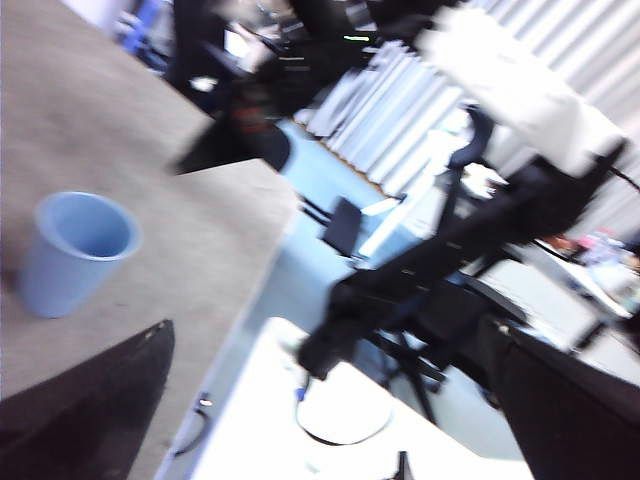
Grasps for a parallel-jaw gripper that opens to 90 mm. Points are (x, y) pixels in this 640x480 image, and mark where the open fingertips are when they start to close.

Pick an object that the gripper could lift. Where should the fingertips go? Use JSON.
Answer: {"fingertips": [[29, 223], [128, 264]]}

